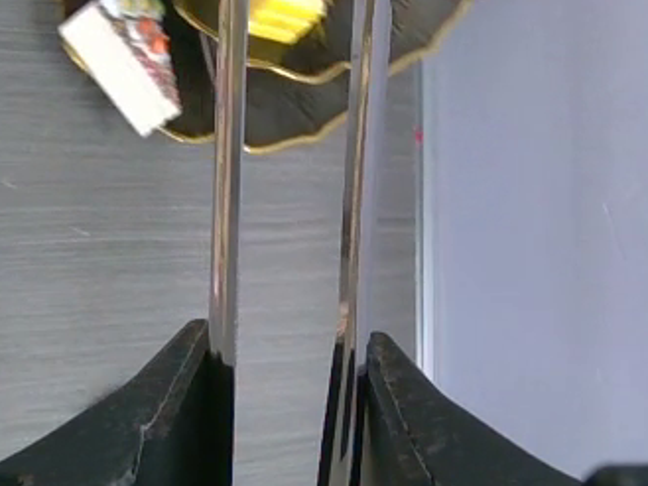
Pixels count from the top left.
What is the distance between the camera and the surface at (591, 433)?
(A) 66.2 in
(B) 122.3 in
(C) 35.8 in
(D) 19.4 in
D
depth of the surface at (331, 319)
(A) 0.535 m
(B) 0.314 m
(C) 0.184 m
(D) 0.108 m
A
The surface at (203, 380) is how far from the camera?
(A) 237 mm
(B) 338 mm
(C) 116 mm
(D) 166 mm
C
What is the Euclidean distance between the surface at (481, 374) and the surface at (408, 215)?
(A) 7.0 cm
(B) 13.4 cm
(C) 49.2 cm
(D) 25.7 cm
B
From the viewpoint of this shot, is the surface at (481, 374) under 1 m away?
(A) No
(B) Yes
B
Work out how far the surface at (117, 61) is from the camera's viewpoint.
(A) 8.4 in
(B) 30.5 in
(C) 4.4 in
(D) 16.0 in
D
